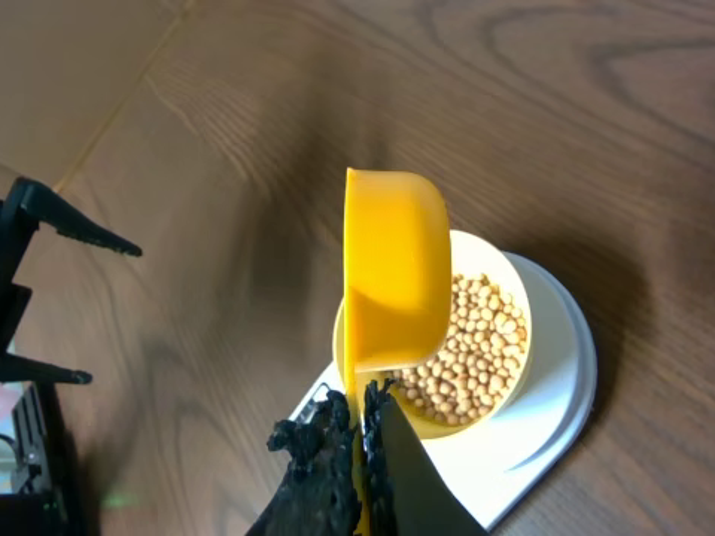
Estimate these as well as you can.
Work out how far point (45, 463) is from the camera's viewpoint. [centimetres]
Point (45, 463) sits about 53.1 cm away.
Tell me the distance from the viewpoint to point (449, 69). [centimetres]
Looks like 43.8 cm.
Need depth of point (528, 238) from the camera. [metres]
Approximately 0.341 m.
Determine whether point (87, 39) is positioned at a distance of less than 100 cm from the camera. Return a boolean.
true
